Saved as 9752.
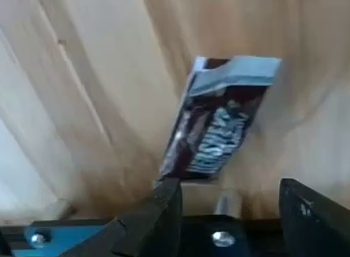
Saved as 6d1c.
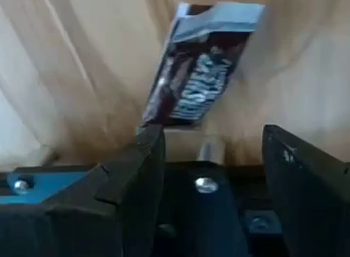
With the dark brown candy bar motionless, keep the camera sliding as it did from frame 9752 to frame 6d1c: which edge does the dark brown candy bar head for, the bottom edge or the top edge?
The top edge
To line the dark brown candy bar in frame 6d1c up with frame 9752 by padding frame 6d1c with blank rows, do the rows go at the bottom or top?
Top
